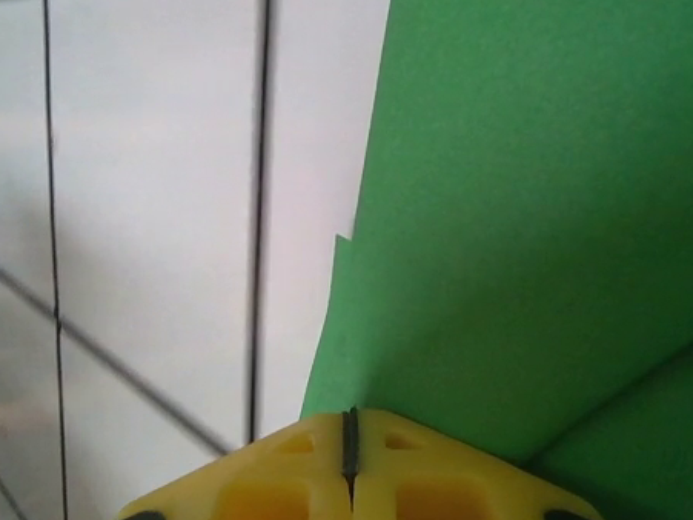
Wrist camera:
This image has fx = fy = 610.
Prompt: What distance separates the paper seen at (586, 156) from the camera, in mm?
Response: 61 mm

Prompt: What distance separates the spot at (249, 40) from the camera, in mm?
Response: 104 mm

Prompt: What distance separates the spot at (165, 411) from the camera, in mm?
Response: 147 mm

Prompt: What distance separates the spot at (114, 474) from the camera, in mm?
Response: 175 mm

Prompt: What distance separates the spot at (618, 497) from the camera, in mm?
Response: 68 mm

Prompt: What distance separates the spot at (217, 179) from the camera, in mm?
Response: 117 mm

